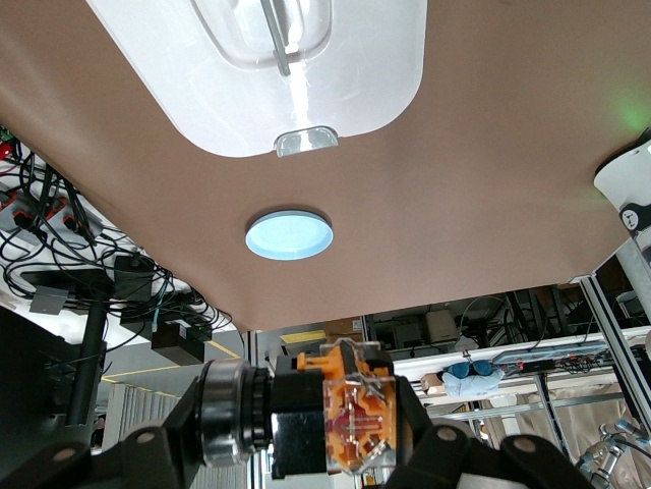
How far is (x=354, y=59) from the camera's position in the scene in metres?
0.327

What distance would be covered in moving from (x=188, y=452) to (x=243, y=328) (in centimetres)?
130.1

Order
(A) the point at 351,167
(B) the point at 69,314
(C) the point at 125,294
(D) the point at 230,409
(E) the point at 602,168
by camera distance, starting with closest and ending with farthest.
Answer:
1. (D) the point at 230,409
2. (A) the point at 351,167
3. (E) the point at 602,168
4. (C) the point at 125,294
5. (B) the point at 69,314

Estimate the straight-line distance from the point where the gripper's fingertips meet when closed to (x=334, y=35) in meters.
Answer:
0.267

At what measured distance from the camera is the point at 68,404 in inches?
35.63

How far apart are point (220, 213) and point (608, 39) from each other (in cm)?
66.2

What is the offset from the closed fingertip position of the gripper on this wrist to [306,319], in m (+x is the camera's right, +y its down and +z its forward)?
(-0.062, 0.193, 1.198)

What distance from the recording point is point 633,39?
515 mm

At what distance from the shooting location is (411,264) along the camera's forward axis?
41.60 inches

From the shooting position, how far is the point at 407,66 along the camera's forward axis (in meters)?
0.340

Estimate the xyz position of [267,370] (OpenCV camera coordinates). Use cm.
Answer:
(-2.2, 4.4, 13.9)

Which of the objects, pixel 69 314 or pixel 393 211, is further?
pixel 69 314

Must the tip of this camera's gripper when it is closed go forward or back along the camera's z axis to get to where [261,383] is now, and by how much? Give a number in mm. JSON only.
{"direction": "back", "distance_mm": 31}

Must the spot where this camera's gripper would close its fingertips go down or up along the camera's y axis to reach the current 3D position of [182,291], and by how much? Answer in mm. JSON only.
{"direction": "down", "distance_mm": 67}

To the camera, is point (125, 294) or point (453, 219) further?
point (125, 294)

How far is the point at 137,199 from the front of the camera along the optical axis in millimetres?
699

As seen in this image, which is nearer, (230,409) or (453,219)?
(230,409)

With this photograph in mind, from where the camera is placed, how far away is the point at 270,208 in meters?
0.765

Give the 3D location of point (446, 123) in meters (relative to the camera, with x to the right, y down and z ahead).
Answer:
(0.185, -0.192, 0.615)

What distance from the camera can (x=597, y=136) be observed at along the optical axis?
2.213 ft

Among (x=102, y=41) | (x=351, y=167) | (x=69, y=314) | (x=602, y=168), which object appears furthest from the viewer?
(x=69, y=314)

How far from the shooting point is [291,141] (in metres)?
0.400

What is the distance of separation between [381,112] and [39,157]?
55.3 cm

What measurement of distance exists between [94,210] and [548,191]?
0.904 m

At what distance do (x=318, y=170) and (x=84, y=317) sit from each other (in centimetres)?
90.9

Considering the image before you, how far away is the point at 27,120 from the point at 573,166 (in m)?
0.904

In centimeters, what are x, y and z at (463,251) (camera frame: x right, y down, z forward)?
(35.2, 1.3, 102.0)
